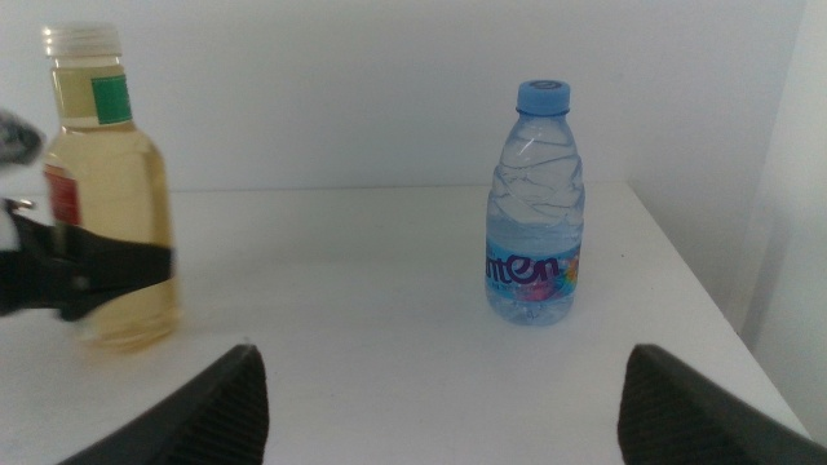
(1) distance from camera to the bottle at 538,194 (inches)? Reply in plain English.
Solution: The depth of the bottle at 538,194 is 14.4in.
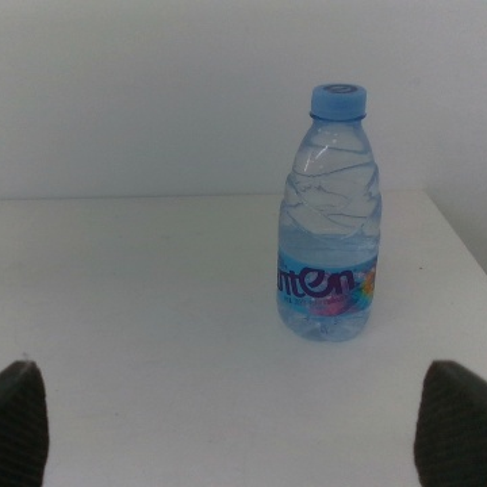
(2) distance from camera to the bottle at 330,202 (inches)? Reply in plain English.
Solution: The depth of the bottle at 330,202 is 14.4in.
